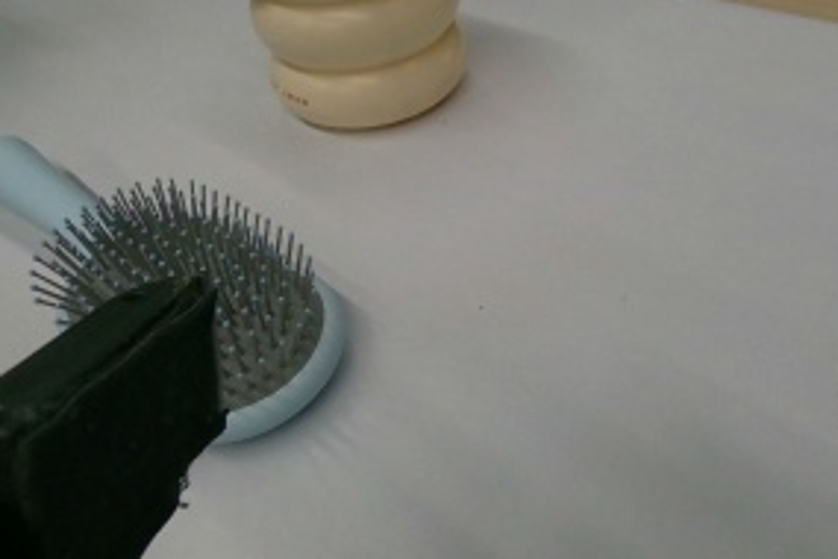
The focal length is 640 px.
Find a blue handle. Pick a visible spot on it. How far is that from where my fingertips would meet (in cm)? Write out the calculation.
Where the fingertips would meet: pixel (516, 293), depth ≈ 11.2 cm
Blue handle: pixel (16, 177), depth ≈ 27.7 cm
Forward = object depth − fingertip depth = 27.7 − 11.2 = 16.5 cm
Right of the fingertips ≈ -20.5 cm
Down from the fingertips ≈ -3.8 cm
Distance = √(forward² + right² + down²) = √(16.5² + (-20.5)² + (-3.8)²) = 26.6 cm
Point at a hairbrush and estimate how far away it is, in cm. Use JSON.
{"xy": [166, 230], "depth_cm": 22.7}
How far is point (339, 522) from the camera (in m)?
0.179
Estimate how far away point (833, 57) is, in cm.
33.0
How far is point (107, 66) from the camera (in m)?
0.408
